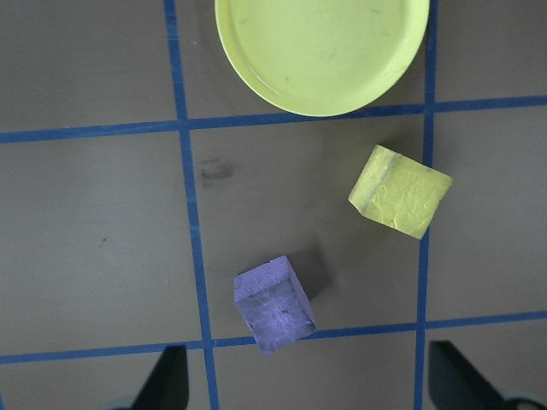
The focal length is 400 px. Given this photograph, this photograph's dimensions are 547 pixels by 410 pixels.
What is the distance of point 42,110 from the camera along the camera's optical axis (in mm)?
367

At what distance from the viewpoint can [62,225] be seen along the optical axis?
0.395 metres

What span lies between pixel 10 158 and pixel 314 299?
0.333 meters

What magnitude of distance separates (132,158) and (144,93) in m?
0.062

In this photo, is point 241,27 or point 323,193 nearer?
point 241,27

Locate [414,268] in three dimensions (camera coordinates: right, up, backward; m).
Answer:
(0.148, -0.069, -0.422)

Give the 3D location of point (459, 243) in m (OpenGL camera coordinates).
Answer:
(0.193, -0.041, -0.417)

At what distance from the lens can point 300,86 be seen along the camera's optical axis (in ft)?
1.200

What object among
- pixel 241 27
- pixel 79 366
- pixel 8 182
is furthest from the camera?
pixel 79 366

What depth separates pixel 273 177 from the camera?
1.284 feet

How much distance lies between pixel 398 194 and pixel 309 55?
149 millimetres

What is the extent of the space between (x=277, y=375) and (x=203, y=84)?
0.325 m

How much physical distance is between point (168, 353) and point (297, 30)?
0.308m

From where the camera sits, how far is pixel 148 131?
376 millimetres

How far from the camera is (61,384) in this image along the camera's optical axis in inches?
17.35

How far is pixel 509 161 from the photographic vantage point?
1.302ft

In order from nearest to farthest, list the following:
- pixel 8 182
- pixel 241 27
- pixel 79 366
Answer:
pixel 241 27, pixel 8 182, pixel 79 366

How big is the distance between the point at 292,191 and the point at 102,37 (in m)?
0.224

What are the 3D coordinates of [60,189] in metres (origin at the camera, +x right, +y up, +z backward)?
(-0.212, 0.015, -0.386)

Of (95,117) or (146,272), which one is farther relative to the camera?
(146,272)

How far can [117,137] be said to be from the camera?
376 mm

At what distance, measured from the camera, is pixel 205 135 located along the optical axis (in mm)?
379

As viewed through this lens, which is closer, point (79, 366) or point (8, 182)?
point (8, 182)
